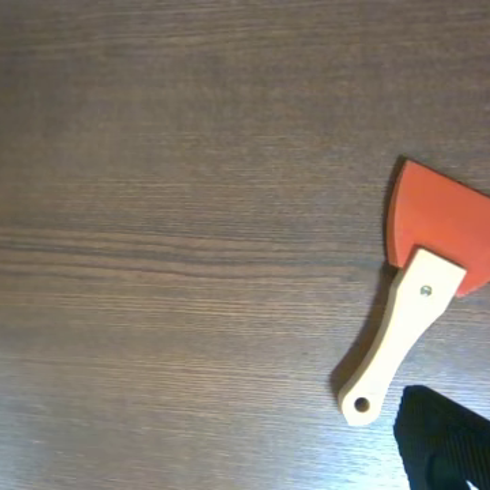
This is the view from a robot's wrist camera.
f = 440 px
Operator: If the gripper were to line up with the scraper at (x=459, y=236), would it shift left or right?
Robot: right
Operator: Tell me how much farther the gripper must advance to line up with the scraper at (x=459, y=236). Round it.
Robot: 8 inches
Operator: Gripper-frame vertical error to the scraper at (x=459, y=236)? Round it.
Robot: down 2 inches
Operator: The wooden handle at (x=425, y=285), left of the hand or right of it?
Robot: right
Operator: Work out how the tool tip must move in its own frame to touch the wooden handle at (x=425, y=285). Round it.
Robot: right 6 inches, down 3 inches, forward 7 inches
